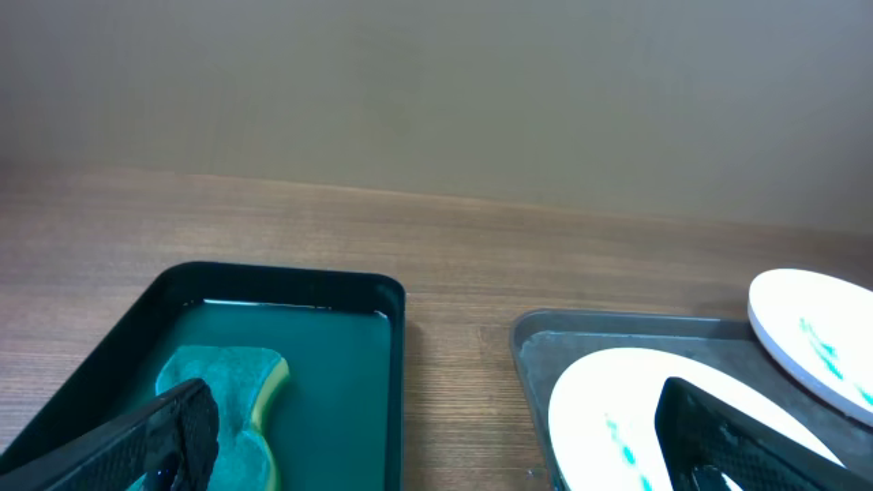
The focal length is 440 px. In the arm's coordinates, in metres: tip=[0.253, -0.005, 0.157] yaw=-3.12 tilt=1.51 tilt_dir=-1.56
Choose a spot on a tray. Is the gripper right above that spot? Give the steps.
Tray: pixel (555, 336)
Where the gripper would land: below the picture
Gap right in the picture ≈ 0.124 m
Gap up in the picture ≈ 0.230 m
Picture right, in the arm's axes = (cos(yaw), sin(yaw)) = (cos(-3.12), sin(-3.12)) = (-1.000, -0.022)
Picture up, in the arm's axes = (-sin(yaw), cos(yaw)) = (0.022, -1.000)
Move = gap right · picture right + gap up · picture up = 0.124 · (-1.000, -0.022) + 0.230 · (0.022, -1.000) = (-0.119, -0.233) m
New position = tip + move = (0.253, -0.005) + (-0.119, -0.233) = (0.134, -0.238) m
Length of the move = √((-0.119)² + (-0.233)²) = 0.262 m
Lined up (within 0.02 m)? 0.262 ≥ 0.02, so no
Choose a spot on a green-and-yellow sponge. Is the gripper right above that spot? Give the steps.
Green-and-yellow sponge: pixel (243, 373)
Where the gripper would land: below the picture
Gap right in the picture ≈ -0.102 m
Gap up in the picture ≈ 0.129 m
Picture right, in the arm's axes = (cos(yaw), sin(yaw)) = (cos(-3.12), sin(-3.12)) = (-1.000, -0.022)
Picture up, in the arm's axes = (-sin(yaw), cos(yaw)) = (0.022, -1.000)
Move = gap right · picture right + gap up · picture up = -0.102 · (-1.000, -0.022) + 0.129 · (0.022, -1.000) = (0.105, -0.127) m
New position = tip + move = (0.253, -0.005) + (0.105, -0.127) = (0.358, -0.132) m
Length of the move = √(0.105² + (-0.127)²) = 0.165 m
Lined up (within 0.02 m)? 0.165 ≥ 0.02, so no
